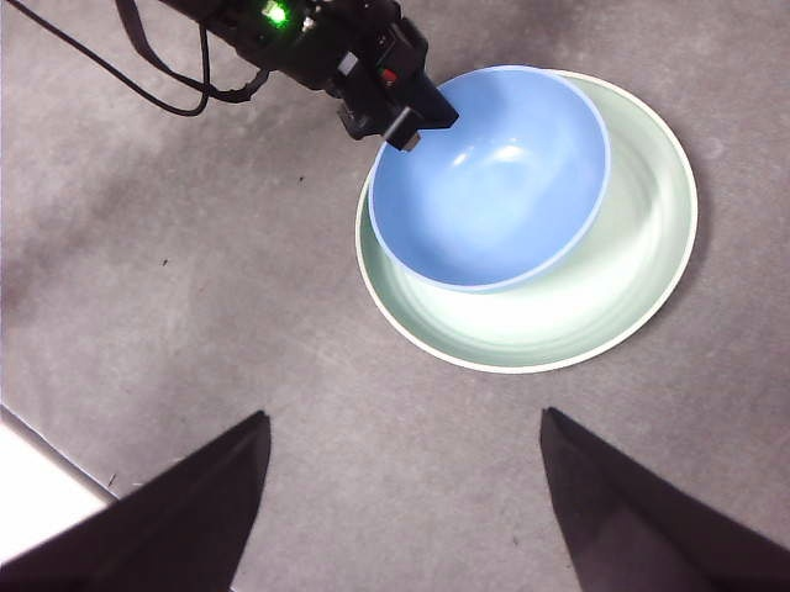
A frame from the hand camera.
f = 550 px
Input: Tool tip moves 59 centimeters along its heading. Still short of the bowl near (494, 173) afterwards? Return a boolean.
Output: False
Input: What is the remaining forward travel for the fingers to reach the plate near (593, 302) in centimeters?
Output: 19.6 centimeters more.
Input: For the fingers to point straight at the bowl near (494, 173), how much horizontal and vertical travel is needed in centimeters?
Output: Shift 5.9 centimeters to the right and 1.3 centimeters up.
Input: To grab the plate near (593, 302), do I steer left or right?
Output: Easy: right.
